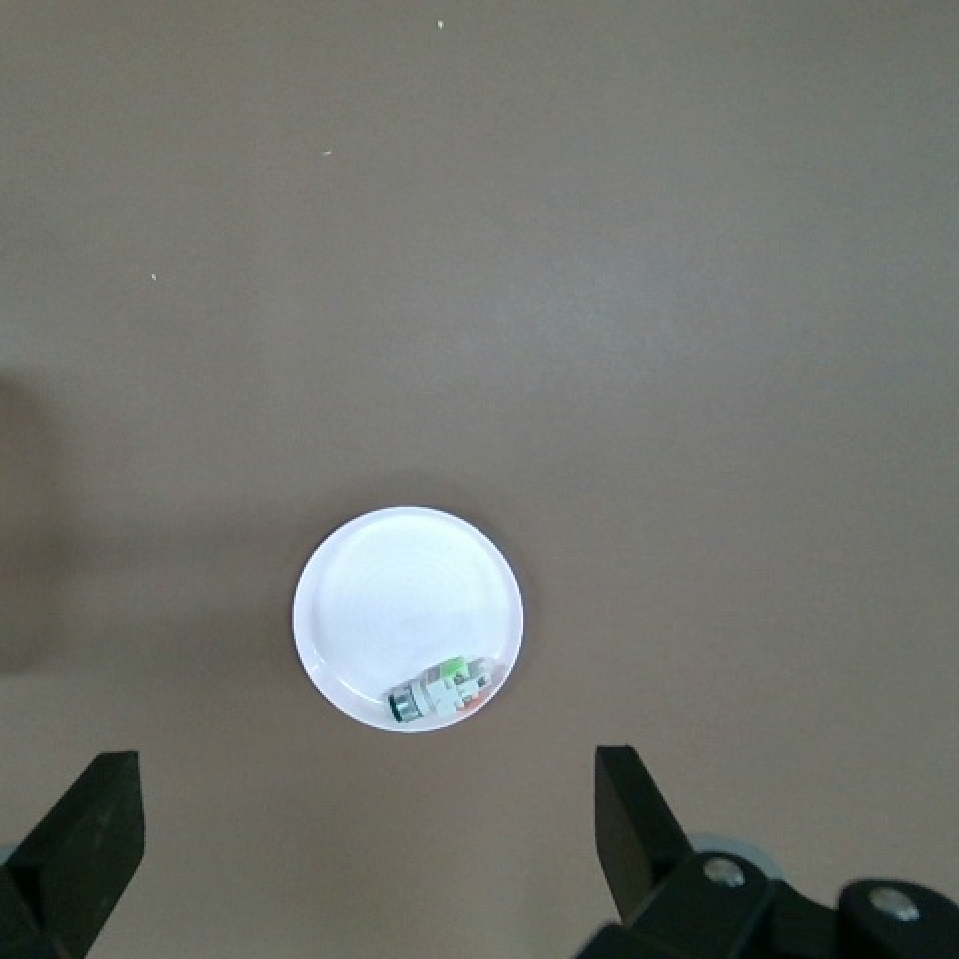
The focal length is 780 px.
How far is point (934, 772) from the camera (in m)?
0.638
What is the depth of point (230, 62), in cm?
58.9
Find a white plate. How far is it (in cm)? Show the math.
Location: (404, 590)
Edge pixels: (294, 620), (522, 620)
Size in pixels = 522 - 294 = 228 px
Actual size ≈ 18.3 cm
Distance from the camera = focal length × actual size / size in pixels = 780 × 18.3 / 228 = 62.6 cm
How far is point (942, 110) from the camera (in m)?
0.584
